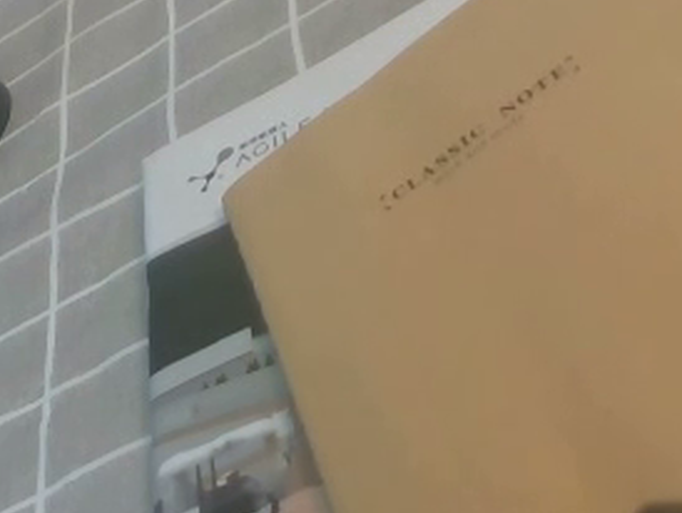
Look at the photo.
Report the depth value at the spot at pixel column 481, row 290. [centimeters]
34.4
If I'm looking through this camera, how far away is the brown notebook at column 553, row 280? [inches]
13.1
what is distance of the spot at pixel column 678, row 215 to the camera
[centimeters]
32.5
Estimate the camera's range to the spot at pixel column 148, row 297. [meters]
0.434
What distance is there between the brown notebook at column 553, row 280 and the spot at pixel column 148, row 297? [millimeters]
143
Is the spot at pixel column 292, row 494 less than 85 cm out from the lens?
Yes
